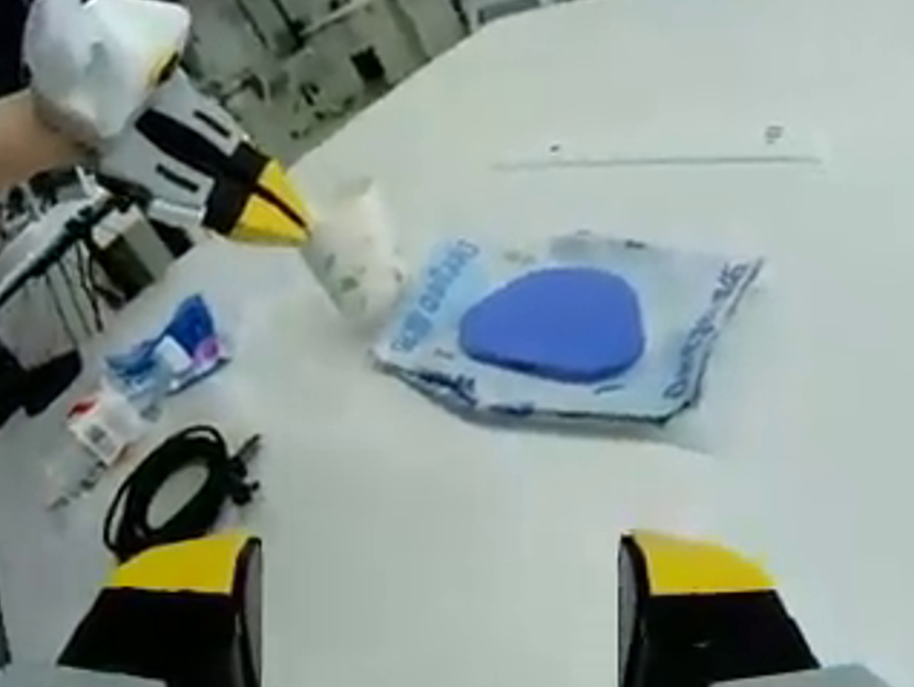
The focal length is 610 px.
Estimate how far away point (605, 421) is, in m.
0.256
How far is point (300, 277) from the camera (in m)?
0.561
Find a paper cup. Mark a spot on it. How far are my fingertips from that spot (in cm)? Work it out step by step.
Where the fingertips would meet: pixel (475, 517), depth ≈ 12.8 cm
Paper cup: pixel (352, 257), depth ≈ 37.9 cm
Forward = object depth - fingertip depth = 37.9 - 12.8 = 25.1 cm
Right of the fingertips ≈ -5.7 cm
Down from the fingertips ≈ -6.3 cm
Total distance = √(forward² + right² + down²) = √(25.1² + (-5.7)² + (-6.3)²) = 26.5 cm
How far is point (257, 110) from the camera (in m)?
4.778
